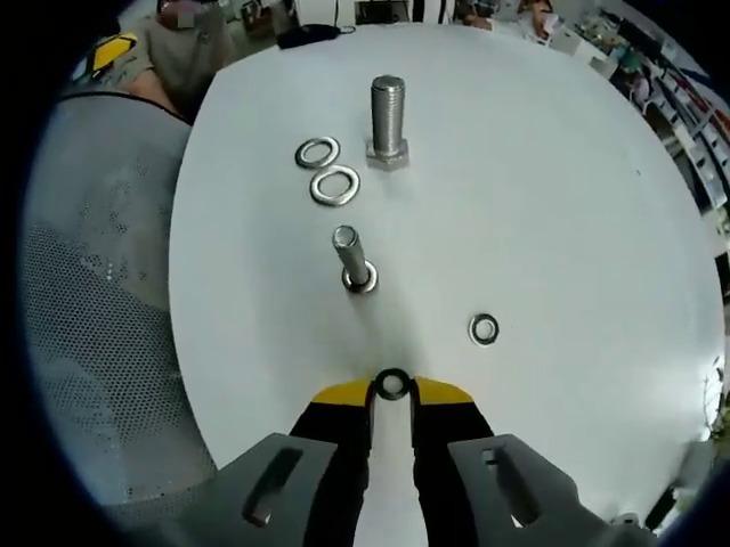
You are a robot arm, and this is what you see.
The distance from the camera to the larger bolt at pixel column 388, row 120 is 12.2 cm.
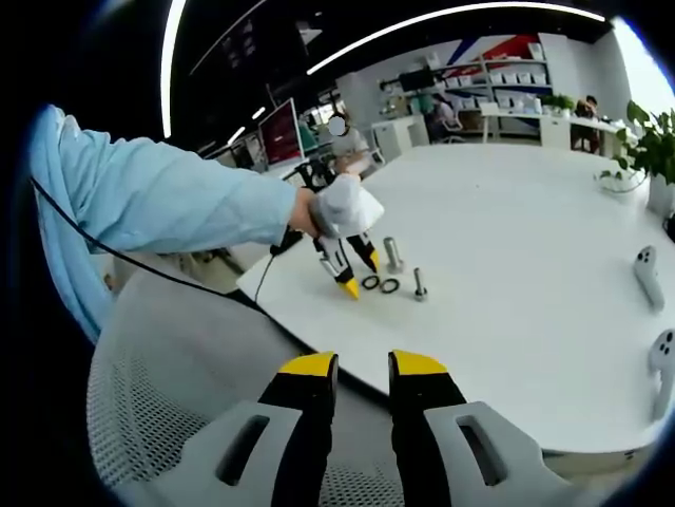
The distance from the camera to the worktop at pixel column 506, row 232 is 37.3 cm.
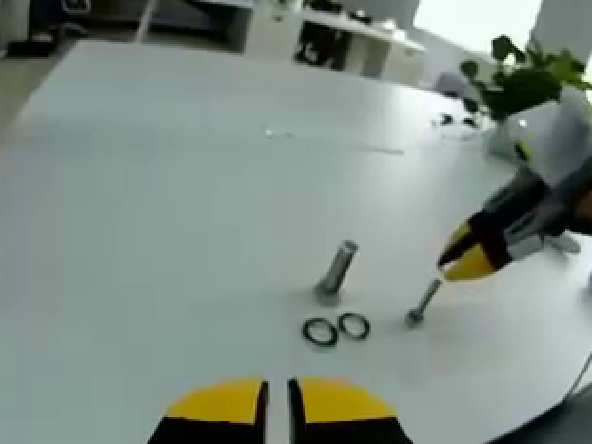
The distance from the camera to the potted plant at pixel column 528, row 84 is 90.1 cm.
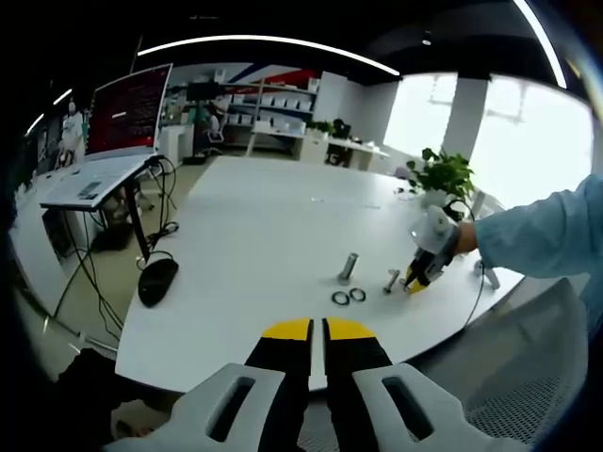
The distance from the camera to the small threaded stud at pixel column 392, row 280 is 36.9 cm.
